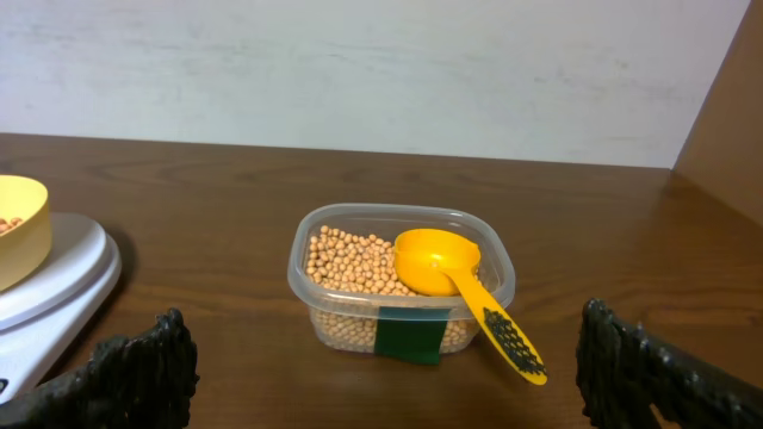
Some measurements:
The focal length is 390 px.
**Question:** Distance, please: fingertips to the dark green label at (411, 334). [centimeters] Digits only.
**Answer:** 17.8

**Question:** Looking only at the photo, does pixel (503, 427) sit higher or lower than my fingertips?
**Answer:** lower

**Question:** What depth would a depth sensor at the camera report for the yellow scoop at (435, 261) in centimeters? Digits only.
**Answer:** 27.7

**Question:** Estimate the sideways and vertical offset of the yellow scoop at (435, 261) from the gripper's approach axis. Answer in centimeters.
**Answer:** right by 4.0 and down by 7.6

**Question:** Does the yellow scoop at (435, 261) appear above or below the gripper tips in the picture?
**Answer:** above

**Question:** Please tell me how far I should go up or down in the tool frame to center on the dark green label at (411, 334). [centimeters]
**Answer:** down by 11.5

